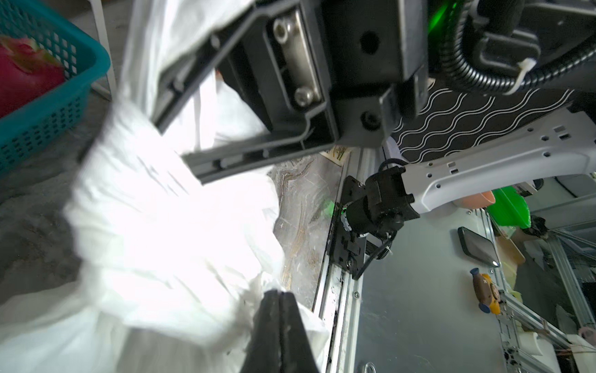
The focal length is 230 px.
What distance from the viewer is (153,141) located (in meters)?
0.059

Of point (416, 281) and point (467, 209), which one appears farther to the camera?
point (467, 209)

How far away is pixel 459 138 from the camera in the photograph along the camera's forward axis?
0.615m

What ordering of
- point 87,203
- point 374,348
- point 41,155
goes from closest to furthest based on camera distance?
point 87,203 → point 41,155 → point 374,348

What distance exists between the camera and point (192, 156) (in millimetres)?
71

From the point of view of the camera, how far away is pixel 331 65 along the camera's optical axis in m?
0.088

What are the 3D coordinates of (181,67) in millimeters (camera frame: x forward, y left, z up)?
(61, 33, 31)

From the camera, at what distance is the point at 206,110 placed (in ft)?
0.240

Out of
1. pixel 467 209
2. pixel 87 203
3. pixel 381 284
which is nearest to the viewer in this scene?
pixel 87 203

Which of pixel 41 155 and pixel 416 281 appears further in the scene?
pixel 416 281

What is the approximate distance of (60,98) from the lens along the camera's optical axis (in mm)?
211

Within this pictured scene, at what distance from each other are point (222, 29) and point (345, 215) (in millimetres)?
429

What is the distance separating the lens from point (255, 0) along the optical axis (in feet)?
0.211

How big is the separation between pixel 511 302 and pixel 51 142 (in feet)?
3.253

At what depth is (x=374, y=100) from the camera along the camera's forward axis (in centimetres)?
8.1

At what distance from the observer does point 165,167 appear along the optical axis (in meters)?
0.063

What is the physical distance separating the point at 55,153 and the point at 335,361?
1.572ft

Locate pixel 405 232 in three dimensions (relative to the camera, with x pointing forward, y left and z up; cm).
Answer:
(57.4, -25.6, -10.1)

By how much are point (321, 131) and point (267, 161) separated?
26 millimetres

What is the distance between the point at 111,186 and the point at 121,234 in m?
0.013

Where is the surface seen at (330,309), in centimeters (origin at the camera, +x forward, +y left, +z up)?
(39.7, -5.3, -19.0)

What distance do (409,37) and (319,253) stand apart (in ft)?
1.267

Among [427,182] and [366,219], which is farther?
[366,219]
